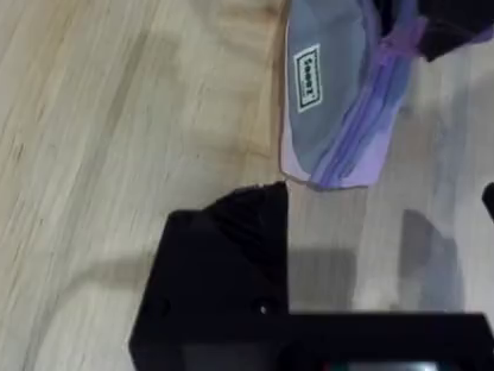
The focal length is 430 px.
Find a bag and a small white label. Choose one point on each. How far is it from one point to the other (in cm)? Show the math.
Bag: at (348, 61), depth: about 24.8 cm
Small white label: at (306, 57), depth: about 27.1 cm
Offset across the image: about 2.4 cm
Depth offset = 27.1 - 24.8 = 2.3 cm
Straight-line distance = sqrt(offset across the image^2 + depth offset^2) = sqrt(2.4^2 + 2.3^2) = 3.3 cm
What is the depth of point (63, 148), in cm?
29.4
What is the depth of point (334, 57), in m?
0.26
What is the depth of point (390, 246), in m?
0.30
